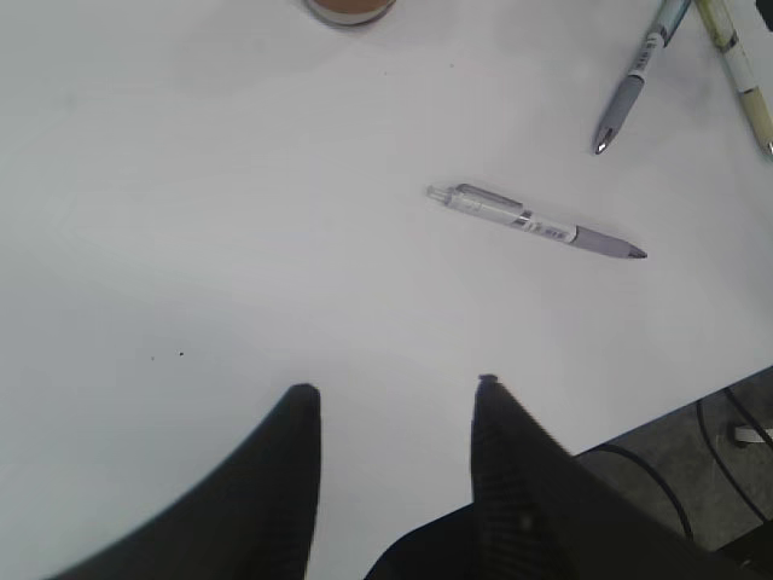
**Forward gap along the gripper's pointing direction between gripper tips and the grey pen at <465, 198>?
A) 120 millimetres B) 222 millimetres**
B)

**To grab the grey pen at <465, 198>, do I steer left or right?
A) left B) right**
B)

